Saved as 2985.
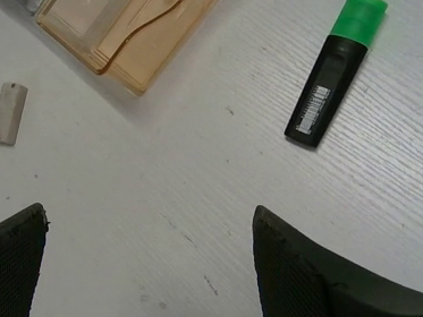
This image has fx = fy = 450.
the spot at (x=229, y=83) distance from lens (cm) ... 33.4
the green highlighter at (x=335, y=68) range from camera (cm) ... 29.8
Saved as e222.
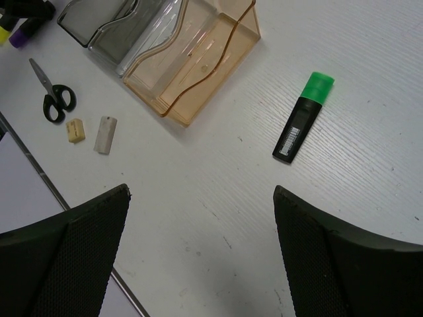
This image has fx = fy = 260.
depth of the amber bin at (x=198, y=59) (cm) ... 35.4
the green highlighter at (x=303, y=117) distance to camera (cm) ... 28.4
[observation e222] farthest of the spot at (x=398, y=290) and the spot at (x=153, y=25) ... spot at (x=153, y=25)
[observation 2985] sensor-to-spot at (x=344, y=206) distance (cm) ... 29.6
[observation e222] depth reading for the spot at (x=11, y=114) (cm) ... 47.1
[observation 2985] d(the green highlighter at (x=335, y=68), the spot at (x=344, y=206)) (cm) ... 9.0
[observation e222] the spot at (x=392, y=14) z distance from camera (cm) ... 28.0
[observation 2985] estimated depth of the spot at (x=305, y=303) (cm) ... 9.4
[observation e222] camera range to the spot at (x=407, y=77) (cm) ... 26.7
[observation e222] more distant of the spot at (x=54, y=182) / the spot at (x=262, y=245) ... spot at (x=54, y=182)
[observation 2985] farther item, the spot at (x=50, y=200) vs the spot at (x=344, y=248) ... spot at (x=50, y=200)
